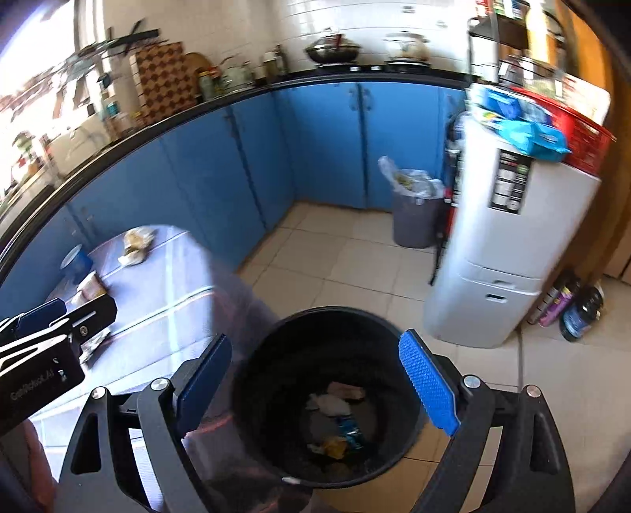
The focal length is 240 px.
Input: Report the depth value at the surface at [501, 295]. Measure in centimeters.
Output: Approximately 53.5 centimeters.
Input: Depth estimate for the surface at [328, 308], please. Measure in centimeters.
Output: Approximately 30.3 centimeters.
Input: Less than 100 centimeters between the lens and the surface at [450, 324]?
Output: Yes.
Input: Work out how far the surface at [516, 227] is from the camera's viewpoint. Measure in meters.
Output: Approximately 0.392 meters.
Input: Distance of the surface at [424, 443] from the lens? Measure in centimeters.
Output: Approximately 53.0 centimeters.
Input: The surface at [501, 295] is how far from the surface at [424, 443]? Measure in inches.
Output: Approximately 19.2 inches.
